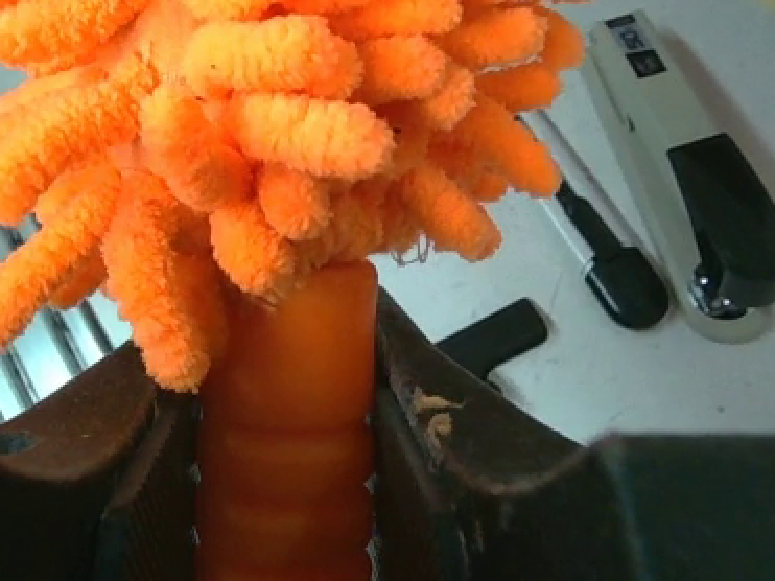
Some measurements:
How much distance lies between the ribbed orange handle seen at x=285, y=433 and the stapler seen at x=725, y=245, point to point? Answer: 0.264 m
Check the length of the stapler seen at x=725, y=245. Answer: 0.150 m
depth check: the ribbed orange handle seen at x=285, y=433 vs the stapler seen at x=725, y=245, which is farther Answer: The stapler
